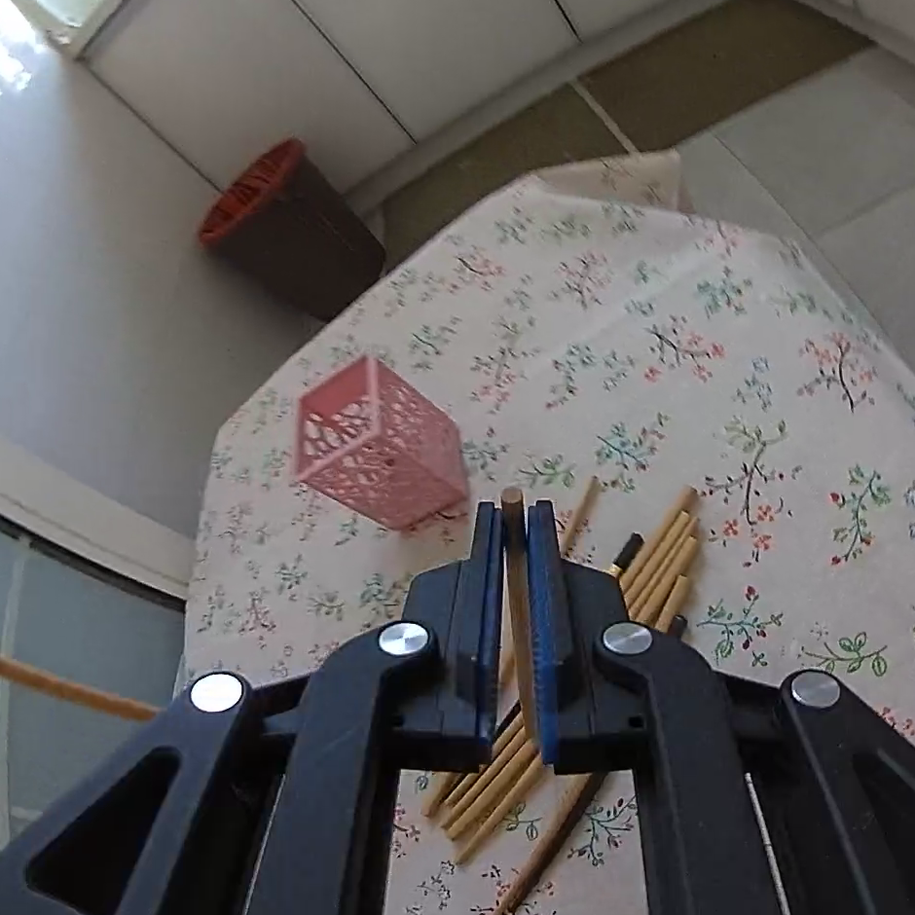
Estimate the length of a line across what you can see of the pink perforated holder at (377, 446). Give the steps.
True span ≈ 12.5 cm
Edges: (304, 393), (448, 505)
Apparent span = √((448 - 304)² + (505 - 393)²) = 182 px
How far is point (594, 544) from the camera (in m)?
0.342
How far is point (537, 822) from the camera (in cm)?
26.2
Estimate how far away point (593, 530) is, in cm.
34.7
